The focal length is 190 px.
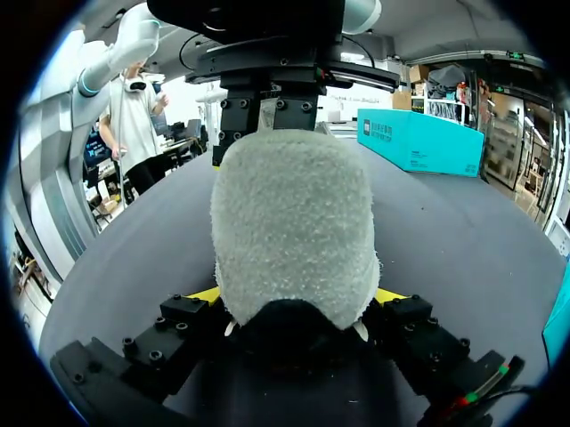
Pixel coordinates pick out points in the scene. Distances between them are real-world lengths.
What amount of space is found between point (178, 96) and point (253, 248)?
483.7 cm

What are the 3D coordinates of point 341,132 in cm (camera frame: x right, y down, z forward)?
(27.1, -52.9, 104.0)

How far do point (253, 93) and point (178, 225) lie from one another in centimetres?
21.4

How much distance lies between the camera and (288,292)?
6.1cm

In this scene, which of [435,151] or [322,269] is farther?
[435,151]

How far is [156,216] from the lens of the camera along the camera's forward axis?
257 mm

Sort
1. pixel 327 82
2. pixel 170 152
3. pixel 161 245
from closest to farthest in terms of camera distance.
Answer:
1. pixel 327 82
2. pixel 161 245
3. pixel 170 152

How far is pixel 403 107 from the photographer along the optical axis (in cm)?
201.6

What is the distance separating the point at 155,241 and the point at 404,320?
0.894 feet

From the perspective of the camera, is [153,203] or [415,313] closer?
[415,313]

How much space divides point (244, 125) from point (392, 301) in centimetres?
12.4

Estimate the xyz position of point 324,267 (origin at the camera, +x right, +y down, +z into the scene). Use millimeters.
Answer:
(9, 16, 60)

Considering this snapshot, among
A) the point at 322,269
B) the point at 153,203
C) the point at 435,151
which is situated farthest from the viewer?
the point at 435,151

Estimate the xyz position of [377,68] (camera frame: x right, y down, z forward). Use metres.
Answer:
(0.041, -0.077, 0.066)

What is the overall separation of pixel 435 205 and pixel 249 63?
0.295 metres

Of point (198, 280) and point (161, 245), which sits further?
point (161, 245)

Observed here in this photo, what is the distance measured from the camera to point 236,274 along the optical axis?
0.063 m

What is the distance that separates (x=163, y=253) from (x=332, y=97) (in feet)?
13.836

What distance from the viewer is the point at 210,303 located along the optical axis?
77 millimetres

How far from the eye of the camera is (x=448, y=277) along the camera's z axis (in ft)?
0.413

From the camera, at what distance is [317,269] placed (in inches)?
2.37

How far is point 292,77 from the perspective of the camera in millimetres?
74

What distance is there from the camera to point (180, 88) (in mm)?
2857
